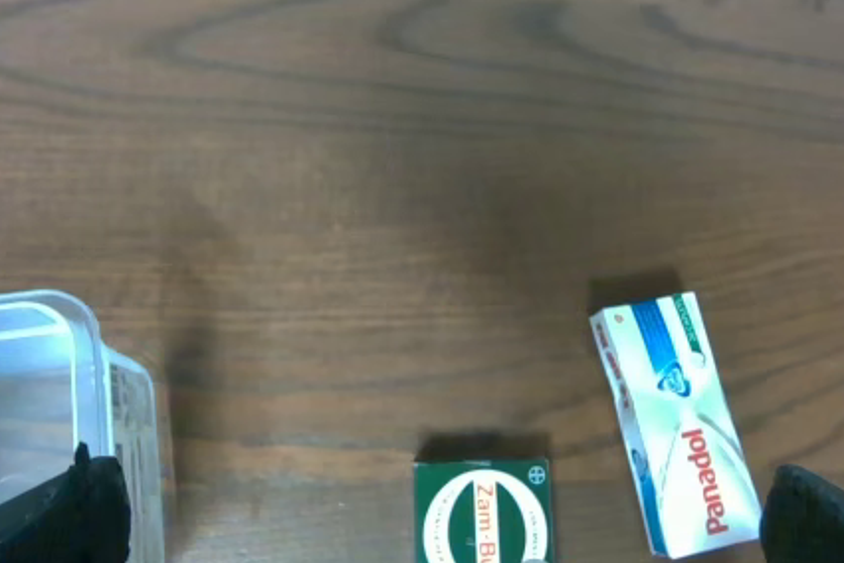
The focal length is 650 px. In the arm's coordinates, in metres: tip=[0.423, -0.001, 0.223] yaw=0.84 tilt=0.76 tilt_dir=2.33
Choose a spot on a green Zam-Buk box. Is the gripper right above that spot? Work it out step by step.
Green Zam-Buk box: at (482, 498)
Going straight down, the gripper lands at: (409, 502)
Gap right in the picture: about 0.032 m
Gap up in the picture: about 0.002 m
Picture right, in the arm's axes = (cos(yaw), sin(yaw)) = (cos(0.84), sin(0.84)) = (0.667, 0.745)
Picture up, in the arm's axes = (-sin(yaw), cos(yaw)) = (-0.745, 0.667)
Move = gap right * picture right + gap up * picture up = 0.032 * (0.667, 0.745) + 0.002 * (-0.745, 0.667) = (0.020, 0.025) m
New position = tip + move = (0.423, -0.001) + (0.020, 0.025) = (0.443, 0.024) m
Length of the move = sqrt(0.020^2 + 0.025^2) = 0.032 m
Lined up (within 0.02 m)? 0.032 >= 0.02, so no
